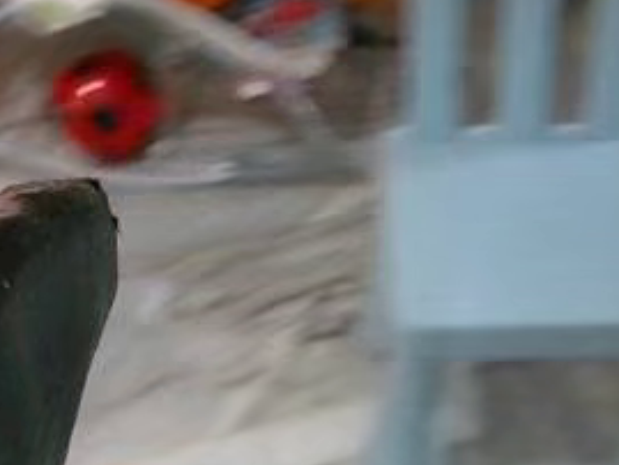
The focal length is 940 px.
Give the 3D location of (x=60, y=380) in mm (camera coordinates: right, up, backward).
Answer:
(-23, -14, -89)

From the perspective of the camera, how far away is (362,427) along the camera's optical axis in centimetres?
102.2

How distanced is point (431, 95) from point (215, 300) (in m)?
0.418

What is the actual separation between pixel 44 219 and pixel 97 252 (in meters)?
0.014

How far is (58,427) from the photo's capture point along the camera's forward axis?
0.090m

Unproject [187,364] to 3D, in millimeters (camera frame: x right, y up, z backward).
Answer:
(-139, -151, -1099)

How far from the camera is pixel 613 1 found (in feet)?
2.842

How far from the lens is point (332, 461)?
99.3cm

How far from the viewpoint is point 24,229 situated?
8.3 centimetres

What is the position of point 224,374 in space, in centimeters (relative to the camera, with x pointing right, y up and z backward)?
(-9.6, -16.0, -108.8)

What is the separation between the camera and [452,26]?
0.868 m

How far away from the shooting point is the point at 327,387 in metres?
1.065

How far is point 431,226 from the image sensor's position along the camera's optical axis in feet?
2.745

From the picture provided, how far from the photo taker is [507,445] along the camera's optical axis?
995mm
